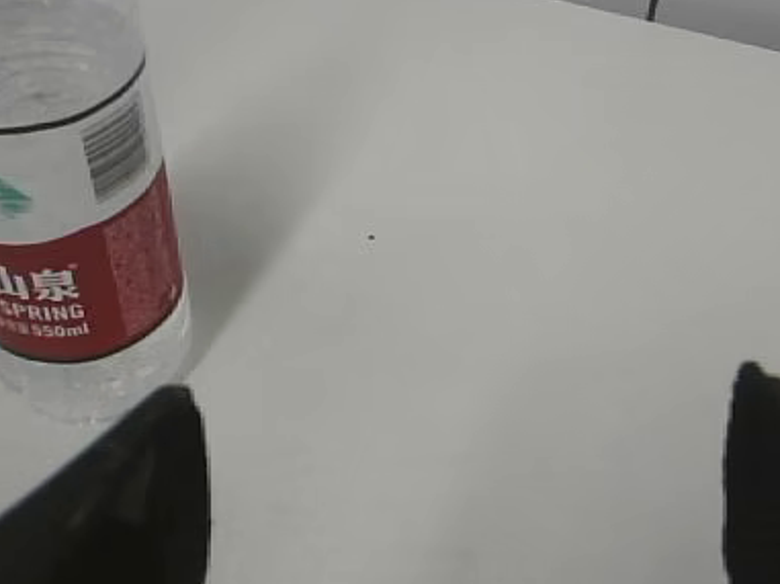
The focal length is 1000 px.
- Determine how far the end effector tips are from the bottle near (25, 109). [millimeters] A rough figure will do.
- 176 millimeters
